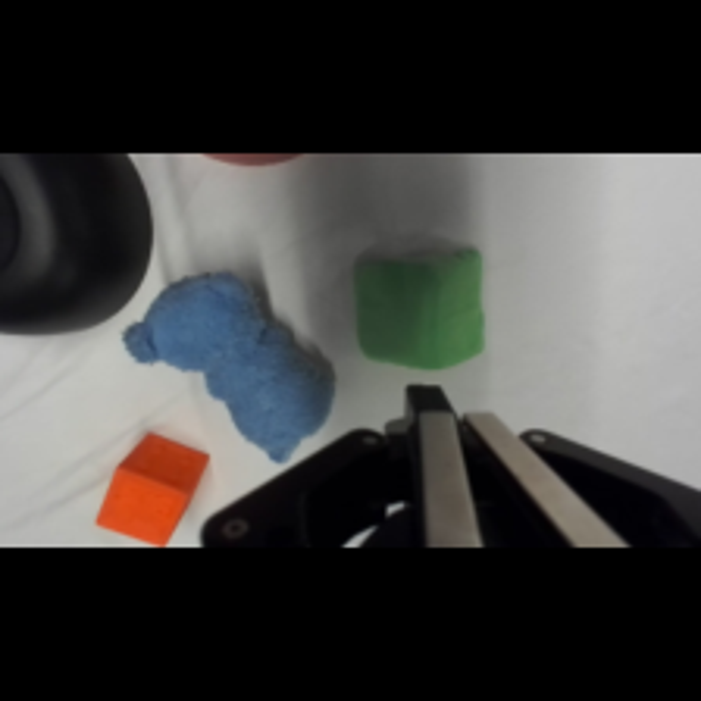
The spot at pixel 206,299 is 6.5cm above the table.
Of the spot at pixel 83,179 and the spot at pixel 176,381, the spot at pixel 176,381 is lower.
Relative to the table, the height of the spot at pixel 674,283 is 0.0cm.
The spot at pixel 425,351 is 4.7cm above the table.
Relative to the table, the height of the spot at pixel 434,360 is 4.8cm.
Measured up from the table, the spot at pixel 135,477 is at 4.6cm.
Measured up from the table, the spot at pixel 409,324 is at 4.1cm.
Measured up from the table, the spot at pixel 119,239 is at 2.4cm.
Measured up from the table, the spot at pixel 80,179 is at 3.5cm.
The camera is 30.0cm above the table.
